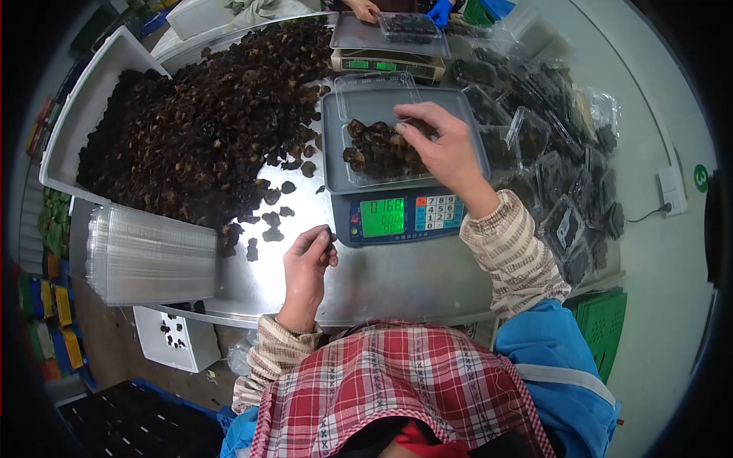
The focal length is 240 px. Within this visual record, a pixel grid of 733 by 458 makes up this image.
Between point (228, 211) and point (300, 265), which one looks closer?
point (300, 265)

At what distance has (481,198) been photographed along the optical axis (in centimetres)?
25.8

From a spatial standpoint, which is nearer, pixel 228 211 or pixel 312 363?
pixel 312 363

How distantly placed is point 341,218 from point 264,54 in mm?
581

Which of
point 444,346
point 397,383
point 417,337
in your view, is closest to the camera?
point 397,383

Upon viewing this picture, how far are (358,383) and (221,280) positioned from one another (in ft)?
1.65

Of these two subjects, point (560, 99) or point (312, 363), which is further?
point (560, 99)

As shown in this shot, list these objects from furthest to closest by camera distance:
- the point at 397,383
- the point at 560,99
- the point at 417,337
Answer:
the point at 560,99 → the point at 417,337 → the point at 397,383

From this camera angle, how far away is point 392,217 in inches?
19.34

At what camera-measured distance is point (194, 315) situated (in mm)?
469

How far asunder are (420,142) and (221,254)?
543 millimetres

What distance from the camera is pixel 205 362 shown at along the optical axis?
954 millimetres

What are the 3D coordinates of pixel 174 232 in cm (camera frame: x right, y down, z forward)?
(-38.3, 0.6, 35.5)

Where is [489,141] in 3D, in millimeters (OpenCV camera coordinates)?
(322, -228, 520)

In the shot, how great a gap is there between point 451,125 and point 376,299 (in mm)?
404

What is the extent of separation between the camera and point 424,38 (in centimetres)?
49.7

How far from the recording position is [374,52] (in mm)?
533

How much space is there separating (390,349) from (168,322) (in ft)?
5.70

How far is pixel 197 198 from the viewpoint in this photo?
46.1 cm

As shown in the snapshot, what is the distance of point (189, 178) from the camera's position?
0.46m

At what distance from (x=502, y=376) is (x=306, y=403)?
0.628 feet

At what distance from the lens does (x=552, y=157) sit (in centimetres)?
49.3

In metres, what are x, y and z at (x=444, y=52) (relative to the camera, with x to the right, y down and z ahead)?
(0.226, -0.511, 0.505)
